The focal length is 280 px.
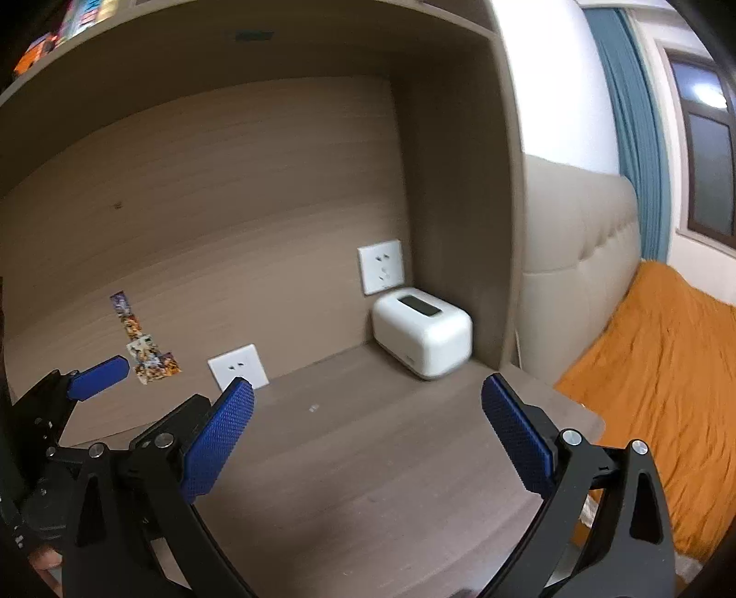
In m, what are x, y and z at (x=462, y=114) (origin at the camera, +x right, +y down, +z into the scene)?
(0.132, -0.255, 0.307)

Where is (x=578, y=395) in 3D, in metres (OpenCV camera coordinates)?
(0.587, 0.259, 0.582)

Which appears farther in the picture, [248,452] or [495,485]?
[248,452]

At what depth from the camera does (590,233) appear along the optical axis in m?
0.604

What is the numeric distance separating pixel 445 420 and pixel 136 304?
0.481 meters

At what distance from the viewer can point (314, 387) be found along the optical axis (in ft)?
1.478

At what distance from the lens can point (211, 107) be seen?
0.930ft

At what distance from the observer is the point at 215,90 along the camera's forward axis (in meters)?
0.274

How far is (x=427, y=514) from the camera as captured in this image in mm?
233

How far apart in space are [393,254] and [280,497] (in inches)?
16.85

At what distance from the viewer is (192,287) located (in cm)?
36.1

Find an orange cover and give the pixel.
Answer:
[667,381]

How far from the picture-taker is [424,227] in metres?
0.473

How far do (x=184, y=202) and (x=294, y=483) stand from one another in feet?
1.309

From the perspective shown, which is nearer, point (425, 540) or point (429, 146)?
point (425, 540)

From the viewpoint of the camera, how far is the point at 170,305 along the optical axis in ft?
1.146

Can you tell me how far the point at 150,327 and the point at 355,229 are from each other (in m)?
0.374

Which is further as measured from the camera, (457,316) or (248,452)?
(457,316)
